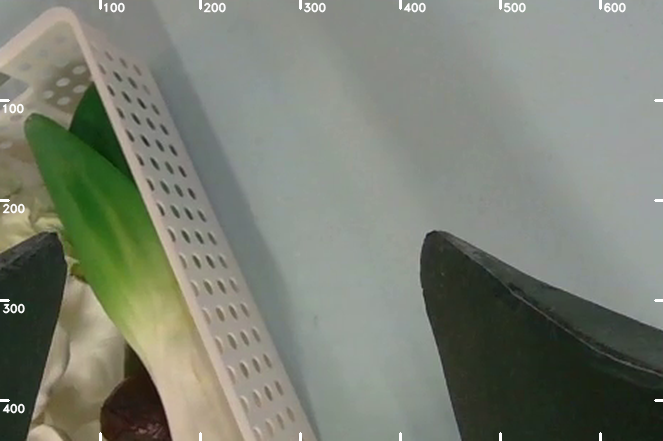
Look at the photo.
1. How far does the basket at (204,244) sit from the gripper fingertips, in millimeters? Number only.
189
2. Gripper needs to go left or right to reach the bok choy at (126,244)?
left
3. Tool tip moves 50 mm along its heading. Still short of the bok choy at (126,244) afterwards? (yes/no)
yes
